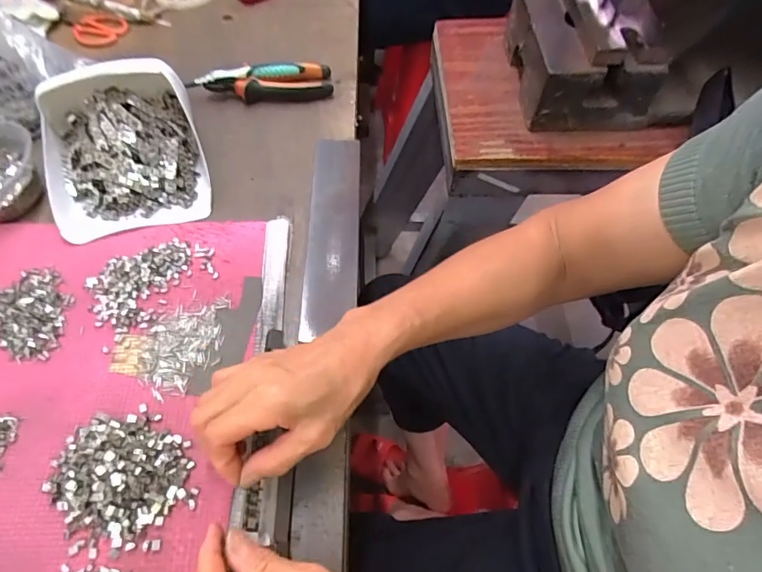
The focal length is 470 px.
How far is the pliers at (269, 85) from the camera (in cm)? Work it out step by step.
Edge pixels: (185, 86), (330, 78)
Actual span parallel to the image plane ≈ 17.8 cm
Span in pixels = √((330 − 185)² + (86 − 78)²) = 145 px
Depth = focal length × actual span ÷ span in pixels = 470 × 17.8 ÷ 145 = 57.7 cm
